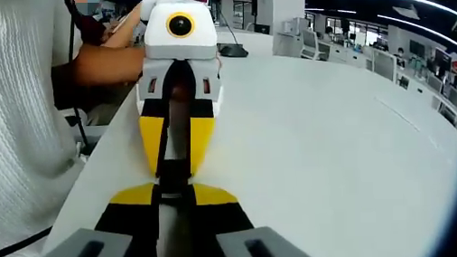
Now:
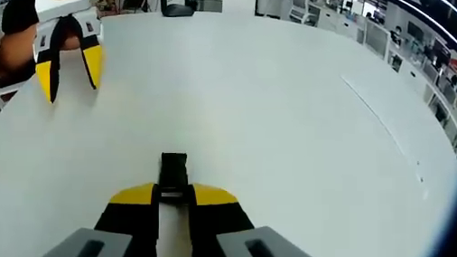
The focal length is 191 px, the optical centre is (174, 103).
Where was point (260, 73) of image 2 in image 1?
[333, 102]
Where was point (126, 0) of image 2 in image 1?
hidden
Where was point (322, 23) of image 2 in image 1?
[333, 59]
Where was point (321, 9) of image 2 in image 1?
[330, 46]
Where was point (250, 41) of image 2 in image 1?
[308, 79]
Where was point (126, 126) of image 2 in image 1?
[286, 138]
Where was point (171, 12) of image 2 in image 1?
[230, 53]
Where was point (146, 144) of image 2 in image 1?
[310, 148]
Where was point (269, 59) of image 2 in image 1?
[330, 92]
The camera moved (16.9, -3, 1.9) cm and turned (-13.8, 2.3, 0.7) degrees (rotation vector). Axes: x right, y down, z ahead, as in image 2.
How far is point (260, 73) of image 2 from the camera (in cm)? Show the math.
In image 1: (333, 102)
Lens distortion: too large to triangulate
Depth by eye ≈ 26.2 cm
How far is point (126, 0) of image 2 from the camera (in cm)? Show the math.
In image 1: hidden, so can't triangulate
Depth by eye ≈ 194.6 cm
